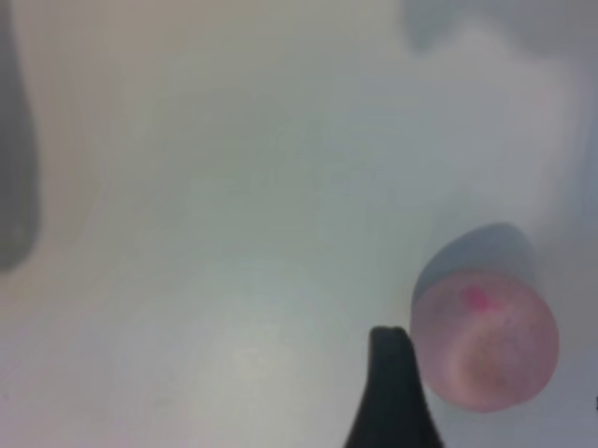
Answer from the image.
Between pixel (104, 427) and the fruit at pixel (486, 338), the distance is 22.9 cm.
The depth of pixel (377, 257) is 26.5 cm.
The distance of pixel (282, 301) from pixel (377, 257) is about 5.9 cm.
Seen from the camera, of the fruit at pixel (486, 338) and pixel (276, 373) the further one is pixel (276, 373).
